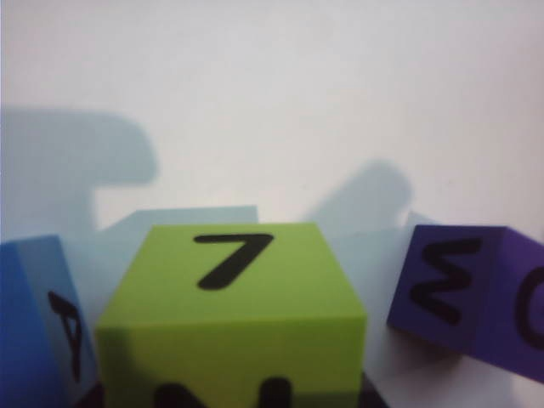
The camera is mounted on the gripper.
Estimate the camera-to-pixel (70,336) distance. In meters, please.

0.113m.

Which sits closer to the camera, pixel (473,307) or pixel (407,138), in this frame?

Pixel (473,307).

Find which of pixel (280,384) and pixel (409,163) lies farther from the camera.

Pixel (409,163).

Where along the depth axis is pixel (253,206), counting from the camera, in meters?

0.163m.

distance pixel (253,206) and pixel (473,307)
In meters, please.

0.092m.

